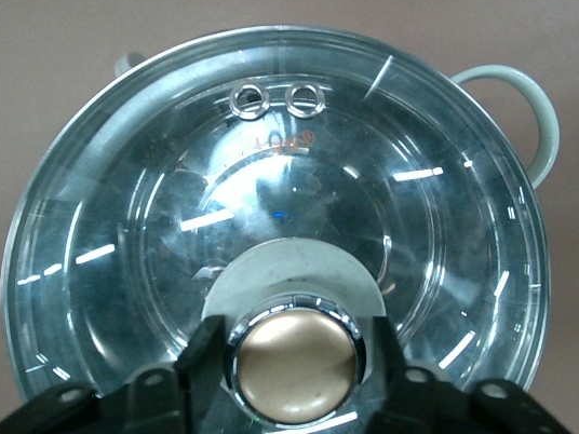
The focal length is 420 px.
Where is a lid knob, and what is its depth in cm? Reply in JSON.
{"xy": [297, 361], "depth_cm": 13.5}
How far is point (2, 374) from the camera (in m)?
0.310
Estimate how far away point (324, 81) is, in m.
0.186
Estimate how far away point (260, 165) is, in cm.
19.2
